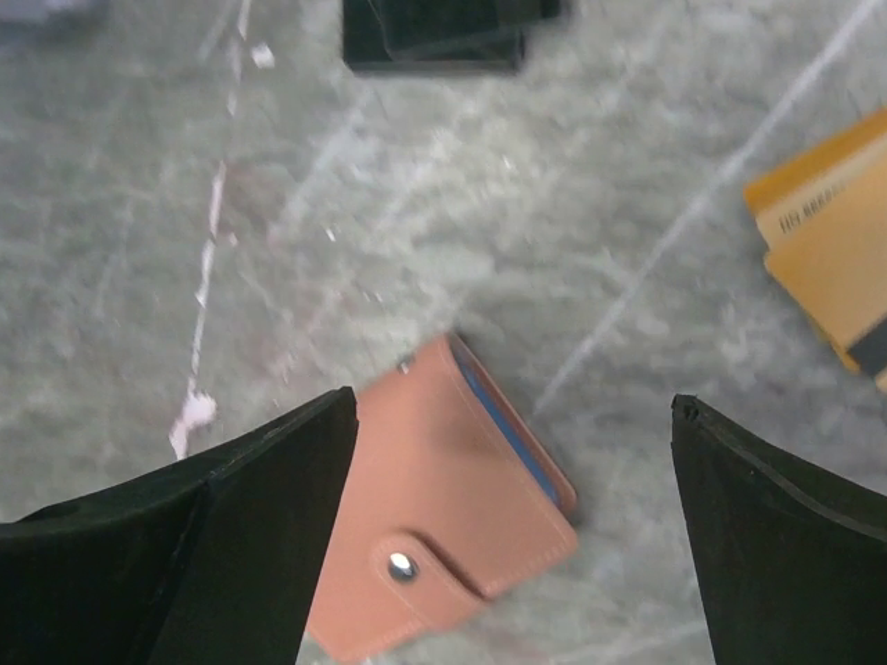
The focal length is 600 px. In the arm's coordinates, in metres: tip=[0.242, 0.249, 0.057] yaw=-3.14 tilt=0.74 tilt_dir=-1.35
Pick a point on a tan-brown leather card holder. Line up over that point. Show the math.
Tan-brown leather card holder: pixel (453, 527)
Spot straight below the gripper: (544, 364)
Offset right in the picture ≈ -0.026 m
Offset up in the picture ≈ -0.050 m
Picture right, in the arm's axes = (cos(yaw), sin(yaw)) = (cos(-3.14), sin(-3.14)) = (-1.000, -0.002)
Picture up, in the arm's axes = (-sin(yaw), cos(yaw)) = (0.002, -1.000)
Move = offset right * picture right + offset up * picture up = -0.026 * (-1.000, -0.002) + (-0.050) * (0.002, -1.000) = (0.026, 0.050) m
Target = tip + move = (0.242, 0.249) + (0.026, 0.050) = (0.268, 0.299) m
Length of the move = sqrt(0.026^2 + 0.050^2) = 0.056 m
Already lined up (within 0.02 m)? 0.056 >= 0.02, so no
